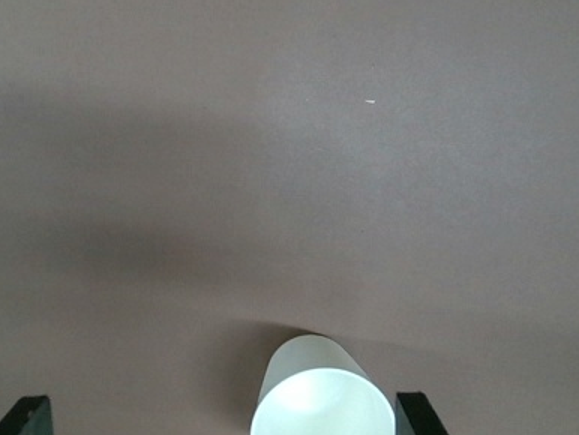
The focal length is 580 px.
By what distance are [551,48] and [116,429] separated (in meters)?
0.373

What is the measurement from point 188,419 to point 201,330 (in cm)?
6.1

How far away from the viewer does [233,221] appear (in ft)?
1.214

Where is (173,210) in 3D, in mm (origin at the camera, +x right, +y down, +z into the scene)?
(-74, -5, 367)

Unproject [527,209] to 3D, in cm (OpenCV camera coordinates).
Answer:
(15.2, -0.6, 37.9)

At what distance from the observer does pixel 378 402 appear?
1.050ft

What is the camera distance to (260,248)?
373mm

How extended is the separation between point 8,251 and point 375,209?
0.779 ft

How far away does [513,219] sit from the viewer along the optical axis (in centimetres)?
37.9

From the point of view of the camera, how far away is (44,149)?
0.358 m

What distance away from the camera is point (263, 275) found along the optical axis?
0.376 meters

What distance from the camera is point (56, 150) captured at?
1.175 ft

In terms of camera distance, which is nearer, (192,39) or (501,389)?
(192,39)

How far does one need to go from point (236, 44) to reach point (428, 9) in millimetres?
121

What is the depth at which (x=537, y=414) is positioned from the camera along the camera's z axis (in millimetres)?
398

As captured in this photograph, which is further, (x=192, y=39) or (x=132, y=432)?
(x=132, y=432)

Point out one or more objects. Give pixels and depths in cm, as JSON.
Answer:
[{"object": "cup", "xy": [323, 423], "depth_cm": 37.4}]
